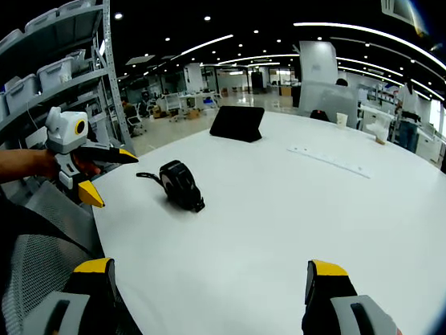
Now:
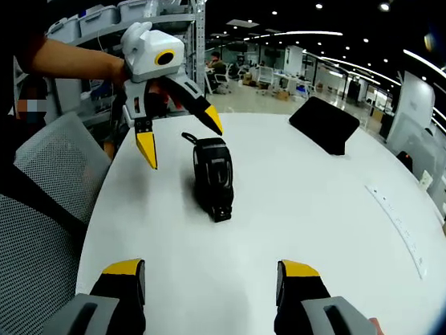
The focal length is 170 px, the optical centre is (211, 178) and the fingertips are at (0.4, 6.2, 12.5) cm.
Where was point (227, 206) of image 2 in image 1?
[199, 198]
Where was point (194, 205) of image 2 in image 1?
[175, 210]
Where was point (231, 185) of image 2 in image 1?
[195, 185]
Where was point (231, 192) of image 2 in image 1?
[197, 189]
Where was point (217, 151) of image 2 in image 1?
[179, 167]
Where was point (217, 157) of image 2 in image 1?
[181, 170]
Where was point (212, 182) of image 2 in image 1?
[184, 187]
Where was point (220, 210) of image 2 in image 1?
[196, 202]
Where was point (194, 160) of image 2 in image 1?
[162, 181]
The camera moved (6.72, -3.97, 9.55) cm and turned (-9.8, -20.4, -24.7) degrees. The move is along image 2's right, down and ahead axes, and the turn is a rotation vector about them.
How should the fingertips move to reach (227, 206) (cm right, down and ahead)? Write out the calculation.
Match in image 1: (199, 198)
Lens distortion: small
Without the rotation = (199, 198) rotated by (9.8, 20.4, 24.7) degrees = (258, 176)
Disparity in x = 258 − 227 = 31 px
Pixels from centre = 258 − 211 = 47 px
Depth = (focal length × move right − pixels from centre × move ahead) / disparity = (170 × 6.72 − 47 × 9.55) / 31 = (1142.4 − 448.85) / 31 = 693.55 / 31 = 22.4 cm
Right of the camera = (x − centre x) × depth / focal length = (227 − 211) × 22.4 / 170 = 2.1 cm
Down from the camera = (y − centre y) × depth / focal length = (206 − 178) × 22.4 / 170 = 3.7 cm
Offset = (right, down, depth) − fingertips = (2.1, 3.7, 22.4) − (0.4, 6.2, 12.5) = (1.7, -2.5, 9.9) cm
Would closing now pinch that exact spot? no
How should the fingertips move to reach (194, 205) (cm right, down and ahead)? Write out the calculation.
Match in image 1: (175, 210)
Lens distortion: small
Without the rotation = (175, 210) rotated by (9.8, 20.4, 24.7) degrees = (231, 176)
Disparity in x = 231 − 194 = 37 px
Pixels from centre = 231 − 211 = 20 px
Depth = (focal length × move right − pixels from centre × move ahead) / disparity = (170 × 6.72 − 20 × 9.55) / 37 = (1142.4 − 191) / 37 = 951.4 / 37 = 25.7 cm
Right of the camera = (x − centre x) × depth / focal length = (194 − 211) × 25.7 / 170 = -2.6 cm
Down from the camera = (y − centre y) × depth / focal length = (205 − 178) × 25.7 / 170 = 4.1 cm
Offset = (right, down, depth) − fingertips = (-2.6, 4.1, 25.7) − (0.4, 6.2, 12.5) = (-3.0, -2.1, 13.2) cm
Would closing now pinch that exact spot? no
